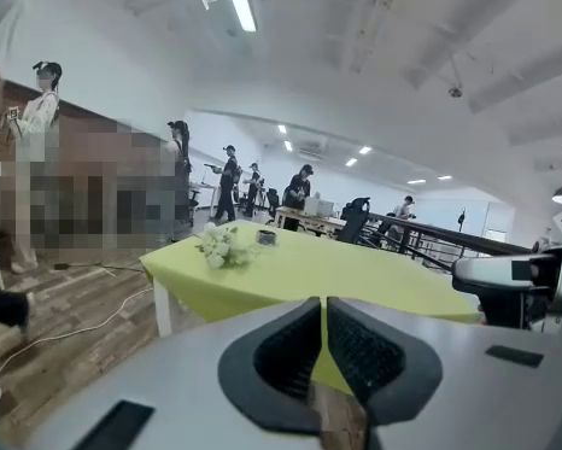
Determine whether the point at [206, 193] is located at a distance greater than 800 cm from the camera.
No.
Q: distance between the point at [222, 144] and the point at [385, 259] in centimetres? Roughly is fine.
491
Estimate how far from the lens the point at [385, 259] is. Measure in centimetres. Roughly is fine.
92
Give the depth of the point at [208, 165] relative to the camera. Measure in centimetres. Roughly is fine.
428
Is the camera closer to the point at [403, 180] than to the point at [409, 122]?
No.
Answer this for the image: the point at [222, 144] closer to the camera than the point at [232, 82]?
No.
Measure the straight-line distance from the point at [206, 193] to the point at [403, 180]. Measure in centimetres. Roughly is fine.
575
